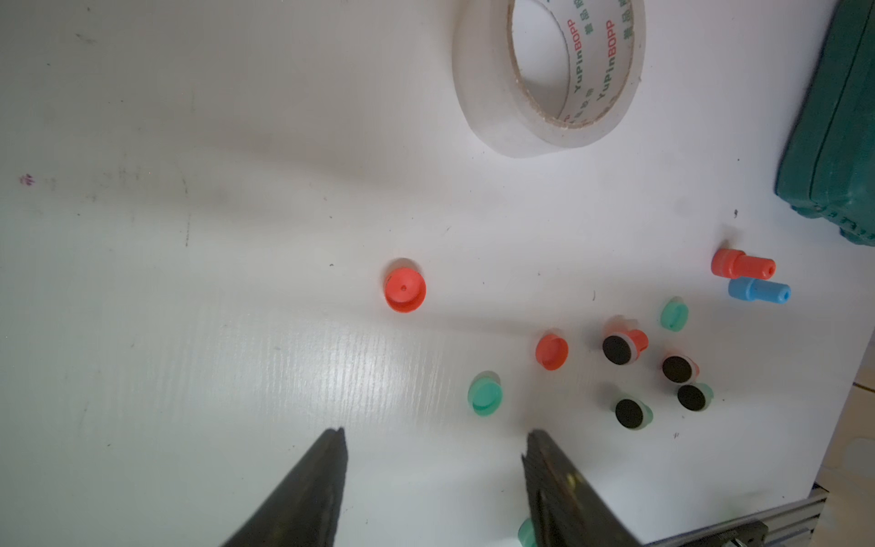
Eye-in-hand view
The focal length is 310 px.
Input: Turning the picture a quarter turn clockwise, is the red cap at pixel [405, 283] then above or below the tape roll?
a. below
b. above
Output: b
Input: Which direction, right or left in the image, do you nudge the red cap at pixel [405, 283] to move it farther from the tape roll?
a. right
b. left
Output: b
